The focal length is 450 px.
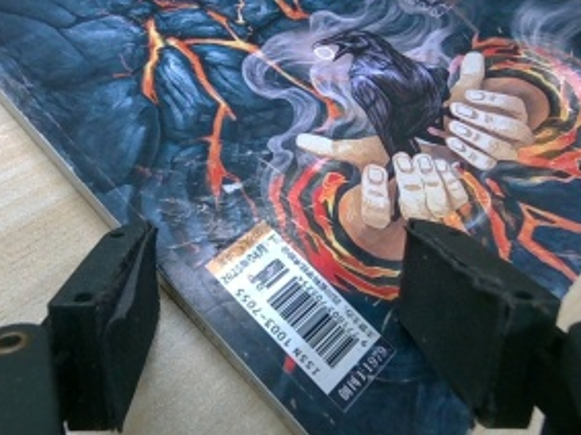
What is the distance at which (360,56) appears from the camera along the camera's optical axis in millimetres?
155

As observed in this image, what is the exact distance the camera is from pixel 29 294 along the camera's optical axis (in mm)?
102

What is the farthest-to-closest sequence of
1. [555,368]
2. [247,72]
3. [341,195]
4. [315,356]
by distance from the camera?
1. [247,72]
2. [341,195]
3. [315,356]
4. [555,368]

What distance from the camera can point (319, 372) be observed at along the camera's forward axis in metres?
0.093

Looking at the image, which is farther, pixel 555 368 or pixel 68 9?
pixel 68 9

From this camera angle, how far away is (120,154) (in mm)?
106

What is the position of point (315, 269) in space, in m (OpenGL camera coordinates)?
(0.005, -0.011, -0.098)

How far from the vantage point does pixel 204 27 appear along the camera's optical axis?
0.151 meters

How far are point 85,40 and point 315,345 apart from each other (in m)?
0.117

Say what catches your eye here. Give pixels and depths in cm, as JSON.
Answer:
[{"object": "barcode label", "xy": [302, 308], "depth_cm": 9.3}]

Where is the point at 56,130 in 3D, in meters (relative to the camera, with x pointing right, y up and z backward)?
(-0.060, 0.023, -0.109)

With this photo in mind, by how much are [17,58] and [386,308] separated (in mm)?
123

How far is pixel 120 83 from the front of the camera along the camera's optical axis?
0.125 metres

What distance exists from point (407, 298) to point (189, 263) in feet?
0.148

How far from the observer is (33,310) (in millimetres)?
101

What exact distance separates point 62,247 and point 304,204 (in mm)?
64

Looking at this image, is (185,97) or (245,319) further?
(185,97)

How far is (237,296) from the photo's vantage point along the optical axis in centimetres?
9.2
